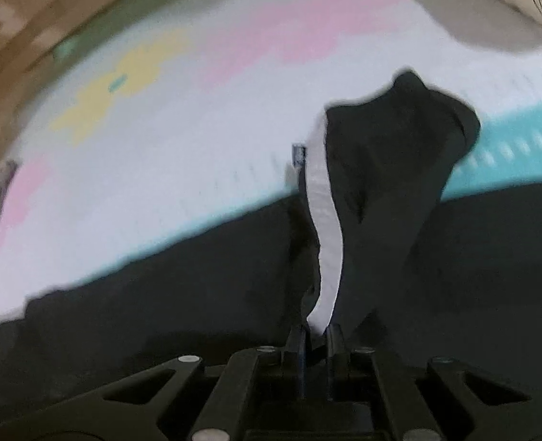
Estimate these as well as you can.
- the spot at pixel (140, 161) range from camera: 38.5 centimetres
- the spot at pixel (19, 308) depth estimate: 35.5 centimetres
- the spot at pixel (313, 18)/the spot at pixel (246, 104) closer to camera: the spot at pixel (246, 104)
- the spot at pixel (289, 39) vs the spot at pixel (519, 275) farther: the spot at pixel (289, 39)
- distance from camera to the spot at pixel (91, 210): 38.1 centimetres
